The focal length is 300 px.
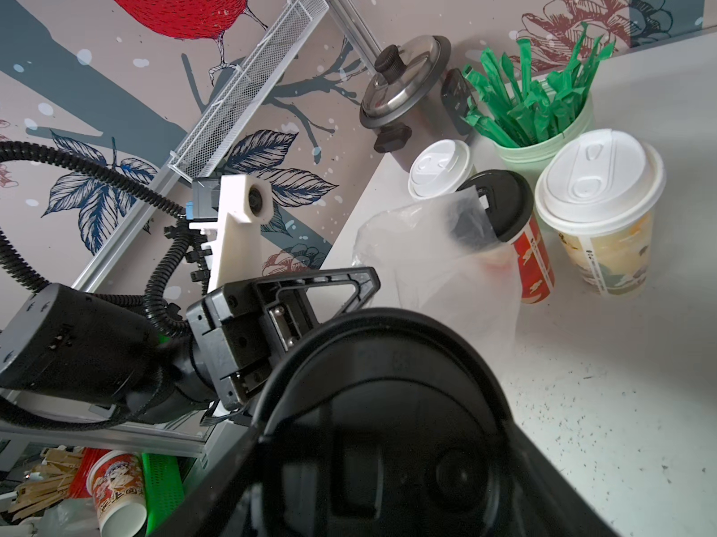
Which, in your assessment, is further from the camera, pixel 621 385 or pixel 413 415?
pixel 621 385

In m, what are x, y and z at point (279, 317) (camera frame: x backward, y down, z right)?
(-0.204, 0.030, -0.051)

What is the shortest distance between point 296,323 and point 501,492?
158mm

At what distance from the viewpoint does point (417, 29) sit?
0.699 meters

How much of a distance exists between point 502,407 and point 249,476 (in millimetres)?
74

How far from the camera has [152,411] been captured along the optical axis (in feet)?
0.756

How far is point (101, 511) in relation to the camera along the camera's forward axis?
0.568 meters

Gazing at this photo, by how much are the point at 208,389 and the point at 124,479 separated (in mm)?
594

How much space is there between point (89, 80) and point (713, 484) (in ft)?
3.091

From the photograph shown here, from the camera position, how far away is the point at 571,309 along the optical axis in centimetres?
35.5

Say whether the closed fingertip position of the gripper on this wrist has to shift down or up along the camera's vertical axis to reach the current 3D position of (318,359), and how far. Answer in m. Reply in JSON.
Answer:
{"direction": "up", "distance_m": 0.024}

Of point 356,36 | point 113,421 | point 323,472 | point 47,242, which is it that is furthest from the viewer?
point 356,36

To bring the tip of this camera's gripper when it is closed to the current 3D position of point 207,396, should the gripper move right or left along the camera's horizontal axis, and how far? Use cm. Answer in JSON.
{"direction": "left", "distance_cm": 11.6}

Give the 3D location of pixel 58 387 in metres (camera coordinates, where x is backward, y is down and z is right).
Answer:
(-0.188, 0.063, -0.170)

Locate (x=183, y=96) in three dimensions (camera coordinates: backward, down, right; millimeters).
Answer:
(-628, -318, -345)

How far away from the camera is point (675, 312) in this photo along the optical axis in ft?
0.941

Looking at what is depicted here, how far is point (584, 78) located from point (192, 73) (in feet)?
2.234

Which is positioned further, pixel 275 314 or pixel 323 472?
pixel 275 314

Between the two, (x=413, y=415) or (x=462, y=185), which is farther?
(x=462, y=185)

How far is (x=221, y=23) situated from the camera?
25.06 inches

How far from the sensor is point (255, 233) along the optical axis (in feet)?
0.780

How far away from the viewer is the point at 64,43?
0.529 metres

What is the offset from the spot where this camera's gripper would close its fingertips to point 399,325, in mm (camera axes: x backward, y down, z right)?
(-4, -32, 5)

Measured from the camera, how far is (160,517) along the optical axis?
594 mm

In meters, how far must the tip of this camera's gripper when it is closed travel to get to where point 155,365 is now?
0.192

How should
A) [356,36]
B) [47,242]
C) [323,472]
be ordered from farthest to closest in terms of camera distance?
1. [356,36]
2. [47,242]
3. [323,472]

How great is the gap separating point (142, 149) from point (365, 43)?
1.899 ft
